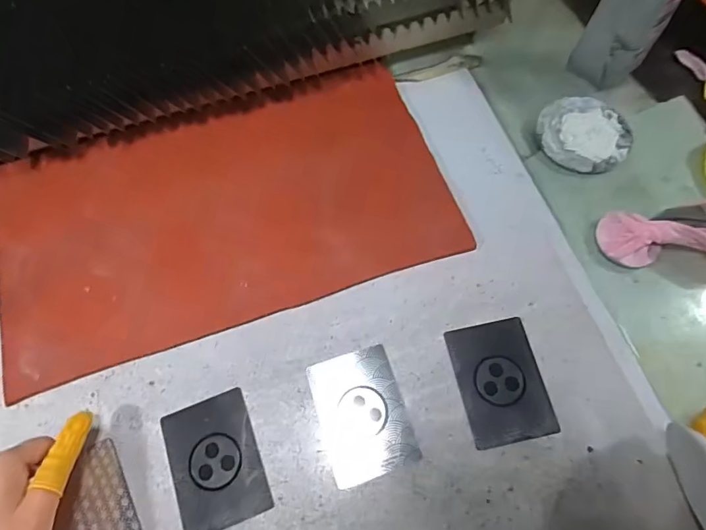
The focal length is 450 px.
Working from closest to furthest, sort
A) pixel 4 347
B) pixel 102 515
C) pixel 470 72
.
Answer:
pixel 102 515 → pixel 4 347 → pixel 470 72

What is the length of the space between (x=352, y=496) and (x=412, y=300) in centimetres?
15.0

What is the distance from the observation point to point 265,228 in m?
0.388

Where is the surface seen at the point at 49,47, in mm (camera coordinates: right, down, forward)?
(-261, -186, 388)

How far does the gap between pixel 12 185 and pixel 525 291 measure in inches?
18.33

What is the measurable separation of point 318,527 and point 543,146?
0.372 metres

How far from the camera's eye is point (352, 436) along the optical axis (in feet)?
1.070

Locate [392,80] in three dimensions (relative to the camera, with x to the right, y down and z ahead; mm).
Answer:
(39, -183, 449)

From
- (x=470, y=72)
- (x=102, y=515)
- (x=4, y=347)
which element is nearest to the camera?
(x=102, y=515)

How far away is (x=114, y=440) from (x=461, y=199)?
334mm

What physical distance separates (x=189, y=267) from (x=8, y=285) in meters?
0.154

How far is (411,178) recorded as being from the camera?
0.405 m

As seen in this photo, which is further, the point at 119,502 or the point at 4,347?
the point at 4,347

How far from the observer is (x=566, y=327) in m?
0.352

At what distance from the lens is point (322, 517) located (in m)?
0.309

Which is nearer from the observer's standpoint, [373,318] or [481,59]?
[373,318]

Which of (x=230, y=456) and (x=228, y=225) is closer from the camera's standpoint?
(x=230, y=456)

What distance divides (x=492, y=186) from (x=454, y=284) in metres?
0.099

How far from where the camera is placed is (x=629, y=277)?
1.238ft

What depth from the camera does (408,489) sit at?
12.30 inches

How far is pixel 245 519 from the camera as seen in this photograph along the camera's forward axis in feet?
1.014

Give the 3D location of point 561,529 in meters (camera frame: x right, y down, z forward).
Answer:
(0.139, 0.175, 0.301)

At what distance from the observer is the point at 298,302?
36.7cm
